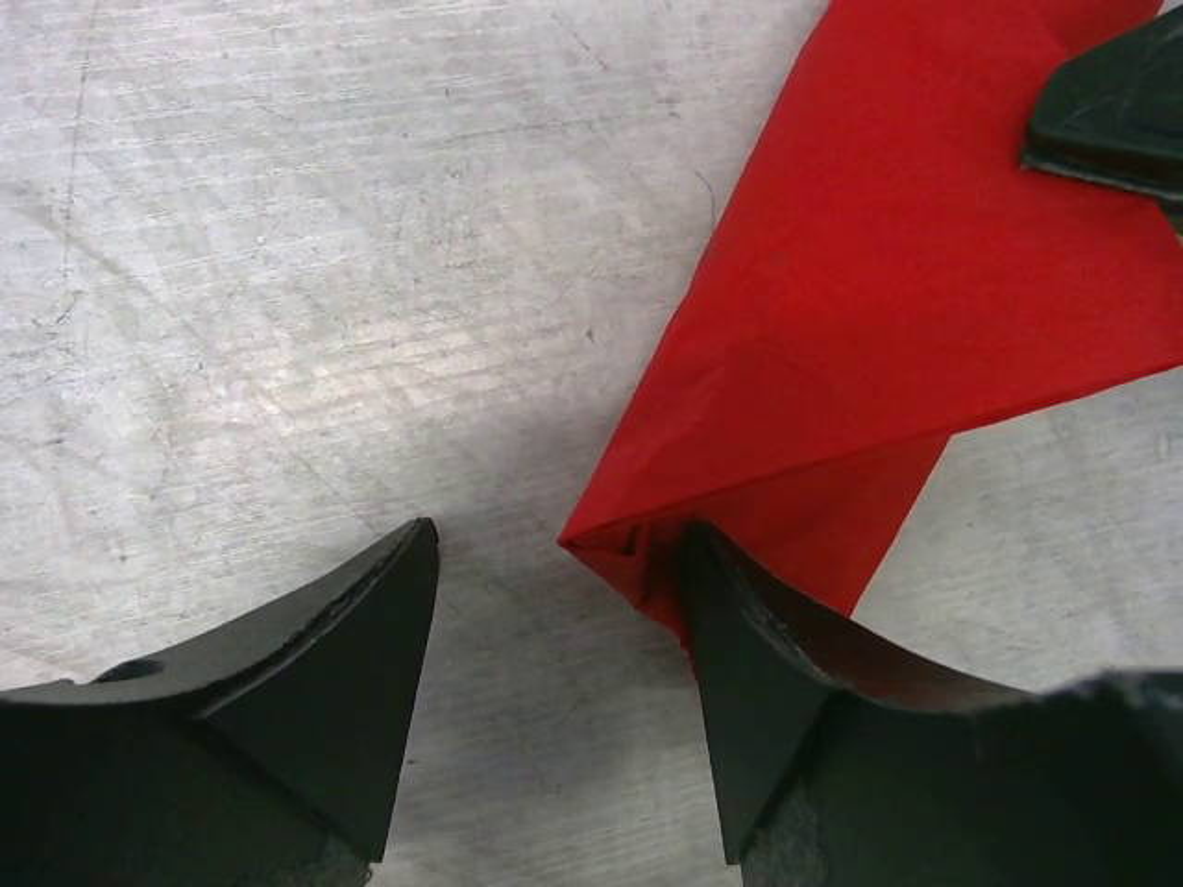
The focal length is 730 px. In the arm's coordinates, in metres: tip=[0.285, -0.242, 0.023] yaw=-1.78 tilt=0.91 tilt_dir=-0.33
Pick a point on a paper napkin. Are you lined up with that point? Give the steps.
Paper napkin: pixel (888, 278)
Going straight down, the gripper lands at: (559, 531)
Gap right in the image ≈ 0.050 m
Gap up in the image ≈ 0.046 m
Image right, in the arm's axes = (cos(yaw), sin(yaw)) = (cos(-1.78), sin(-1.78)) = (-0.208, -0.978)
Image up, in the arm's axes = (-sin(yaw), cos(yaw)) = (0.978, -0.208)
Move = gap right × image right + gap up × image up = 0.050 × (-0.208, -0.978) + 0.046 × (0.978, -0.208) = (0.035, -0.058) m
Target = tip + move = (0.285, -0.242) + (0.035, -0.058) = (0.320, -0.300) m
Distance to move = √(0.035² + (-0.058)²) = 0.068 m
Lined up (within 0.02 m)? 0.068 ≥ 0.02, so no
